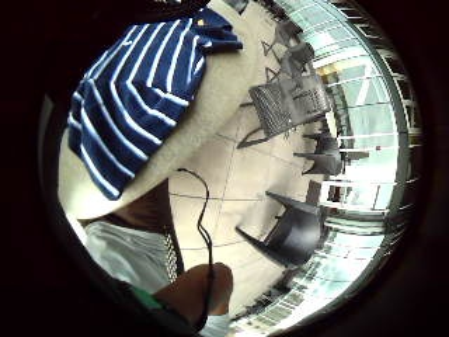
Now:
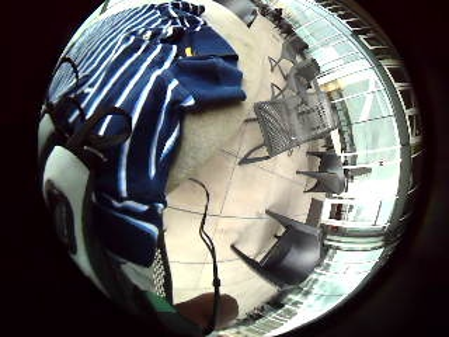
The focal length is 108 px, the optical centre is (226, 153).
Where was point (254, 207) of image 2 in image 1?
[255, 188]
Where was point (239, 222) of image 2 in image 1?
[241, 204]
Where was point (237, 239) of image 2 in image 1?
[240, 221]
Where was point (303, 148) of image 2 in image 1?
[300, 130]
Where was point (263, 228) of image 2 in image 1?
[264, 209]
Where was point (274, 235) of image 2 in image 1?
[275, 215]
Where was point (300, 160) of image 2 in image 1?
[297, 142]
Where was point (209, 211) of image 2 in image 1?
[212, 194]
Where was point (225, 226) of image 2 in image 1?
[228, 209]
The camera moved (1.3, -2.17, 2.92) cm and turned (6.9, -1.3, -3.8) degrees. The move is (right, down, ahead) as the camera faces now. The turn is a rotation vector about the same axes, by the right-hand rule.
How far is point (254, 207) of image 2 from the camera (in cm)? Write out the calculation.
Match in image 1: (255, 188)
Lens distortion: small
With the camera's turn undone = (255, 188) rotated by (-6.9, 1.3, 3.8) degrees = (256, 205)
Shift in x = 256 - 254 = 2 px, too small to triangulate
Depth ≈ 111.3 cm
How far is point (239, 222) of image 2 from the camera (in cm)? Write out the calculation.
Match in image 1: (241, 204)
Lens distortion: too large to triangulate
Depth ≈ 101.0 cm
